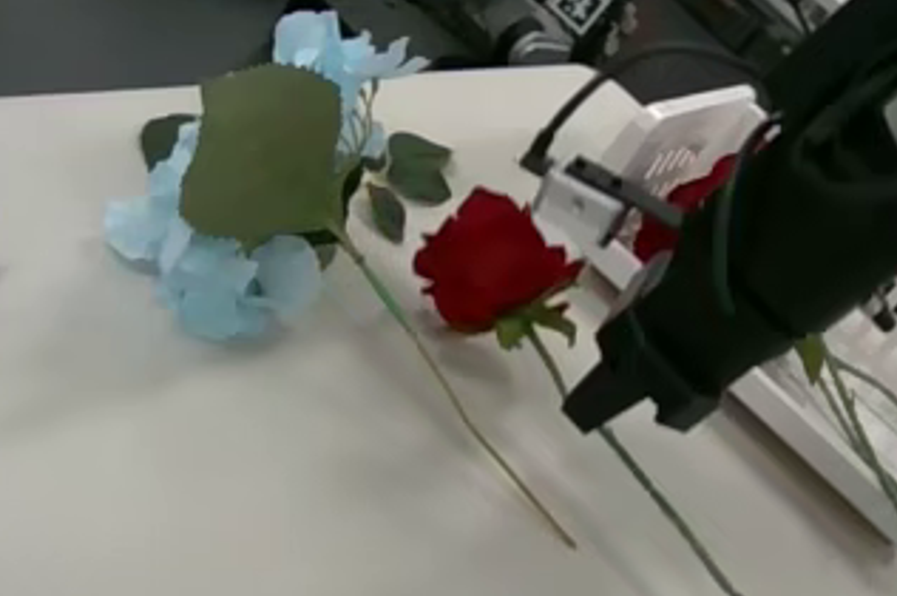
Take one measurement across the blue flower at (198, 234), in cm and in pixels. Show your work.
Real span ≈ 9.0 cm
Endpoints: (148, 180), (277, 319)
Span in the image = √((277 − 148)² + (319 − 180)²) = 190 px
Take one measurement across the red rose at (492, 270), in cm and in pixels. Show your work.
Real span ≈ 5.9 cm
Endpoints: (444, 222), (526, 305)
Span in the image = √((526 − 444)² + (305 − 222)²) = 117 px
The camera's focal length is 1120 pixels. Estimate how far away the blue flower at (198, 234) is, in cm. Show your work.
Distance from the camera = focal length × real span / span in the image = 1120 × 9.0 / 190 = 53.1 cm
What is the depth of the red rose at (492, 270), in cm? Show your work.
Distance from the camera = focal length × real span / span in the image = 1120 × 5.9 / 117 = 56.5 cm
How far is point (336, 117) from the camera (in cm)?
48.8
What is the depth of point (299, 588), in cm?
44.1
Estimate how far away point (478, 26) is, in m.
2.488
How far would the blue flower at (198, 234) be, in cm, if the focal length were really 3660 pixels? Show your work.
Distance from the camera = focal length × real span / span in the image = 3660 × 9.0 / 190 = 173.4 cm
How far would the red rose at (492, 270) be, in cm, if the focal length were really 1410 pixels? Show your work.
Distance from the camera = focal length × real span / span in the image = 1410 × 5.9 / 117 = 71.1 cm
